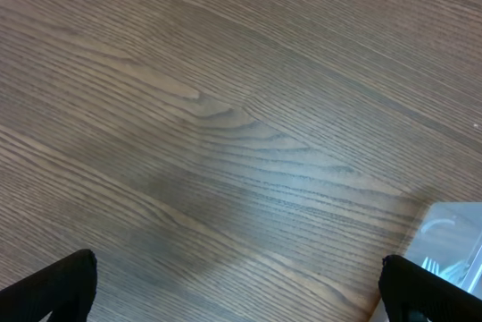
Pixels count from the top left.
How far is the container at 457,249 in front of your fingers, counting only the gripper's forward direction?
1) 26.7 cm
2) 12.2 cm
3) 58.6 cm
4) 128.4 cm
2
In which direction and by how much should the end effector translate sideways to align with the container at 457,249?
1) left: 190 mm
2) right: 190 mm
2
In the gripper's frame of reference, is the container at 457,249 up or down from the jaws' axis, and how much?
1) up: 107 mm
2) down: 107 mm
2
